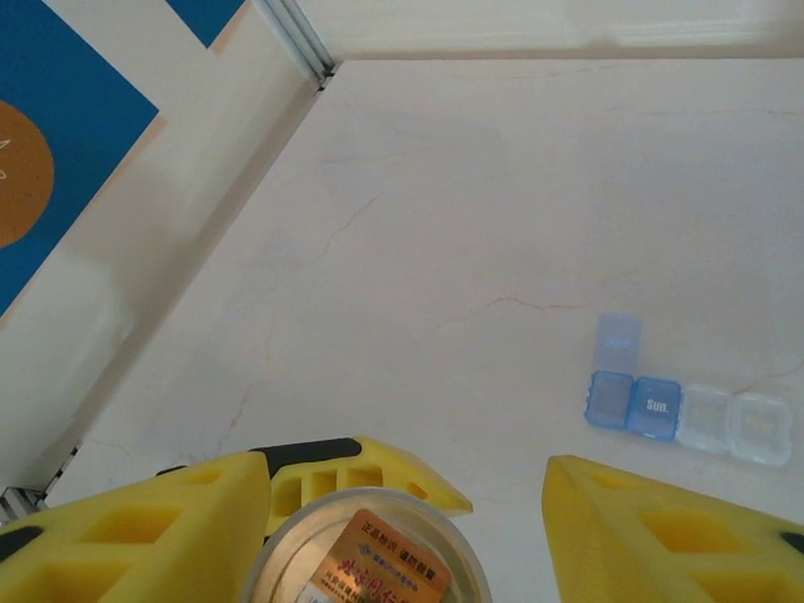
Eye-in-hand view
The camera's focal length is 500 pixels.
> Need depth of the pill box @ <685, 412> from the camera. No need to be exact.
~12 inches.
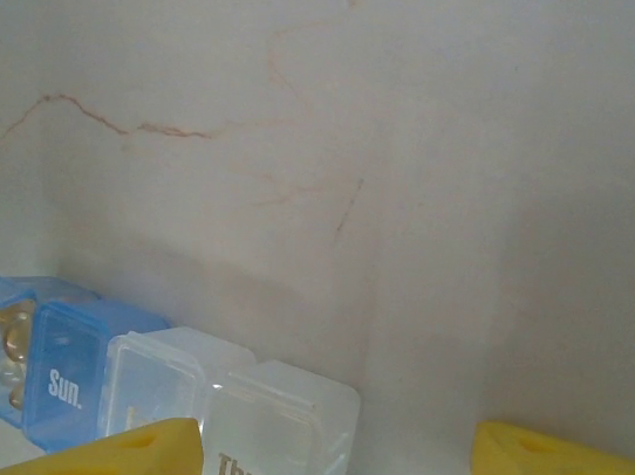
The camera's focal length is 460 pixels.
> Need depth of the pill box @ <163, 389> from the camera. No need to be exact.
~4 inches.
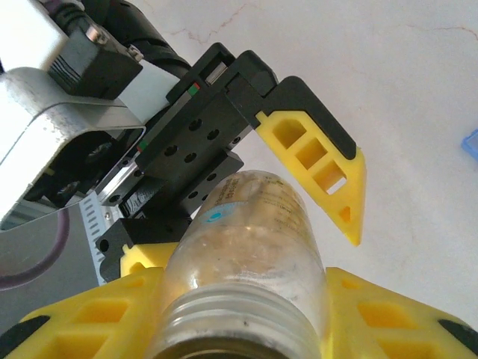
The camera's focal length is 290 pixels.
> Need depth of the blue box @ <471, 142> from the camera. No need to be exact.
~11 inches.
